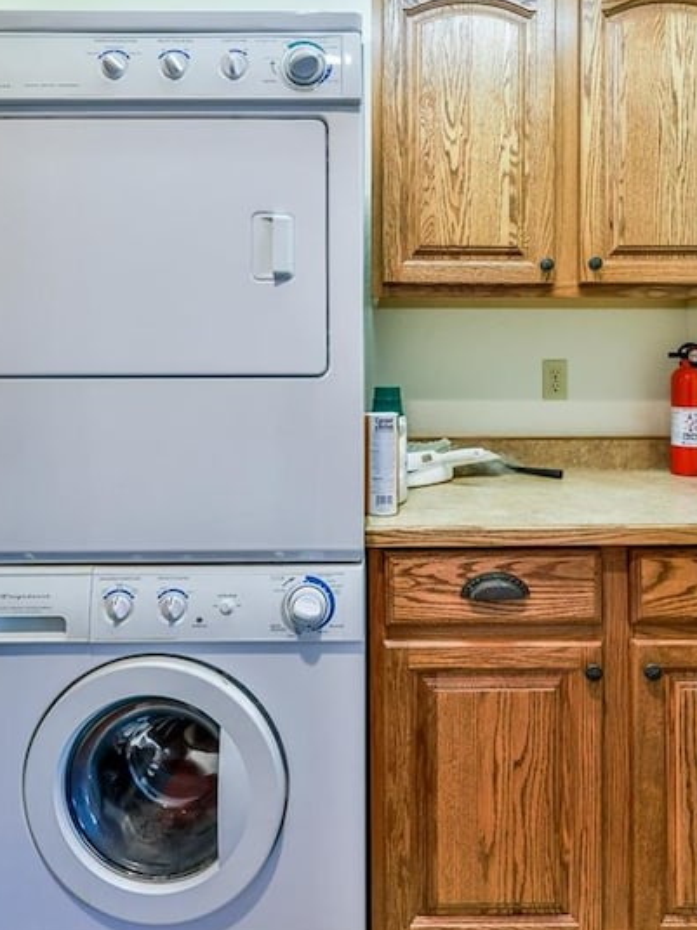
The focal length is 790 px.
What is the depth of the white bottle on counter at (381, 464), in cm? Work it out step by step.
Edges: (382, 413), (383, 517)
True size ~ 21.9 cm
Size in pixels = sqrt((383 - 382)**2 + (517 - 413)**2) = 104 px
Distance = focal length * true size / size in pixels = 790 * 21.9 / 104 = 166.4 cm
